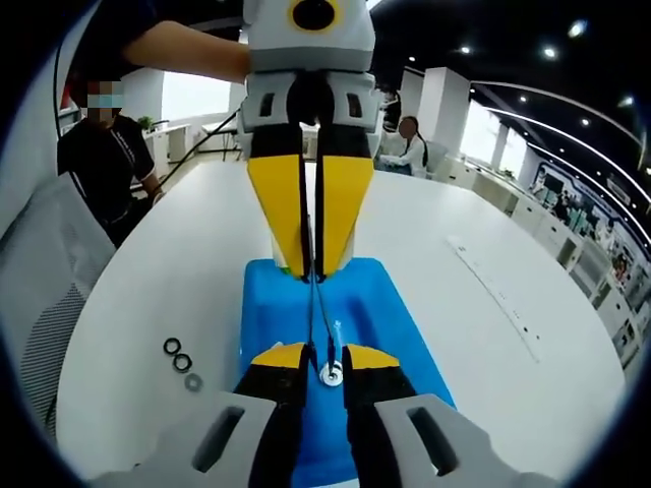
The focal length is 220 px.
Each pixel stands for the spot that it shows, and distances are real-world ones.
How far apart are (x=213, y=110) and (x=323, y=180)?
15.303 feet

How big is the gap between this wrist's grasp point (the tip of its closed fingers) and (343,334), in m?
0.06

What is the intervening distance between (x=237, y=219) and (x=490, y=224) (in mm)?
692

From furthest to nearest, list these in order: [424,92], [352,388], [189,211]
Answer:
[424,92] > [189,211] > [352,388]

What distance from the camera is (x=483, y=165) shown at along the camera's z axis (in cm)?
383.6

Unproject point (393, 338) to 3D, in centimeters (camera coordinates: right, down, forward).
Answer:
(5.4, 7.3, 16.1)

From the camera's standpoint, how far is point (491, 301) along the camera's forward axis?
0.809ft

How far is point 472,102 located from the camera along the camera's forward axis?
3031 millimetres

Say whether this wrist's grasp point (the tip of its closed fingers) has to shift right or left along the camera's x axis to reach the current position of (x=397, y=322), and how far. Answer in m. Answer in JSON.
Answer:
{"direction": "right", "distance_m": 0.052}

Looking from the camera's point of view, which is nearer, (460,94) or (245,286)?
(245,286)

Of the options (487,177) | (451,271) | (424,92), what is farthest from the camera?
(424,92)

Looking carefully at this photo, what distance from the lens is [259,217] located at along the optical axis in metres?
0.34

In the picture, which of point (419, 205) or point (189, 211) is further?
point (419, 205)

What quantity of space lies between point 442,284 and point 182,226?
0.40 m

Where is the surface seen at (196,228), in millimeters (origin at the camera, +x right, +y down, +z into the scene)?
(-202, -33, 289)

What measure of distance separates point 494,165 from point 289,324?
5949 millimetres

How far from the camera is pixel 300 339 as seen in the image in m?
0.18

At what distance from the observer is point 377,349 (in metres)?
0.17

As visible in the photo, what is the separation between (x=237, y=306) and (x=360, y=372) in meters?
0.15

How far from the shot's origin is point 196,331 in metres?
0.16

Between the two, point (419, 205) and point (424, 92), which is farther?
point (424, 92)

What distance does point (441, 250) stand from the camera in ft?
1.12

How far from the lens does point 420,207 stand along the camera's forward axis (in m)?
0.50

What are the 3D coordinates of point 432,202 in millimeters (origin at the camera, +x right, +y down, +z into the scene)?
(301, -133, 552)

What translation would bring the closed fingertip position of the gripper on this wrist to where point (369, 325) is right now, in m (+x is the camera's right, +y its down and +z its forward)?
(0.036, 0.011, 0.067)

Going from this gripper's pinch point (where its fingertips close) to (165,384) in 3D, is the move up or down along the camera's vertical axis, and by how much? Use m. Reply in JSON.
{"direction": "down", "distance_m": 0.048}

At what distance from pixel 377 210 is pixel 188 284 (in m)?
0.36
